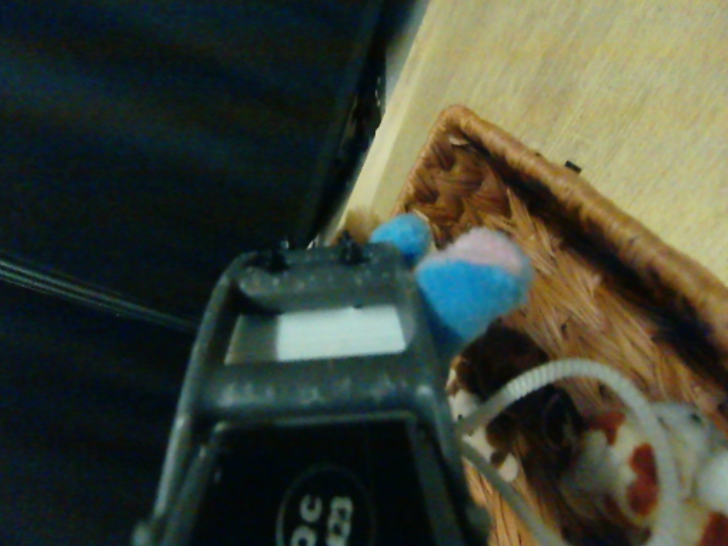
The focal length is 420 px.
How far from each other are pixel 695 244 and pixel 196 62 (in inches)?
17.58

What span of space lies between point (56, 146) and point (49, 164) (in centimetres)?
2.3

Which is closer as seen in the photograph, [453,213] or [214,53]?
[453,213]

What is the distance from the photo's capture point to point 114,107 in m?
0.434

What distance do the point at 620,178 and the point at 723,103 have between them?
4.6cm

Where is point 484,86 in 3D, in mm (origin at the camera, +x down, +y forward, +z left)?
(-136, 332, -86)

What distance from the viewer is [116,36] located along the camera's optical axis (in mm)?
410

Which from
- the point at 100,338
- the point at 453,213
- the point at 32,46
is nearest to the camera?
the point at 453,213

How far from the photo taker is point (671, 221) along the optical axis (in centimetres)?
18.9

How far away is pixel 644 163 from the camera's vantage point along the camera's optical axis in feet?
0.669

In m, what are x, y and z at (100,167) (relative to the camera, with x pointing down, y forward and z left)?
(-0.116, 0.456, 0.298)

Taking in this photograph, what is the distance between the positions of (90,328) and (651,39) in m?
0.597

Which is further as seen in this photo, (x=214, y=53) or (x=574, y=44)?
(x=214, y=53)

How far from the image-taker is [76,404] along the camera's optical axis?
51.3 cm

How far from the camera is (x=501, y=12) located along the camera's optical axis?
328 millimetres

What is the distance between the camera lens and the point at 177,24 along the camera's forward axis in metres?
0.416

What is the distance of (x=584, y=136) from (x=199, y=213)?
41.0 centimetres

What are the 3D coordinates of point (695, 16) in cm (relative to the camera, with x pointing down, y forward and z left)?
(-10.6, 19.4, -13.7)

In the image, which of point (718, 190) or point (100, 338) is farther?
point (100, 338)

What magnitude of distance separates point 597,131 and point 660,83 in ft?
0.106

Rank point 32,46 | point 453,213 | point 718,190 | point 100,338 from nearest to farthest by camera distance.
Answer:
point 718,190
point 453,213
point 32,46
point 100,338

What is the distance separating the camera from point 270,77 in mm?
461

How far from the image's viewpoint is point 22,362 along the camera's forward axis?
0.484 m
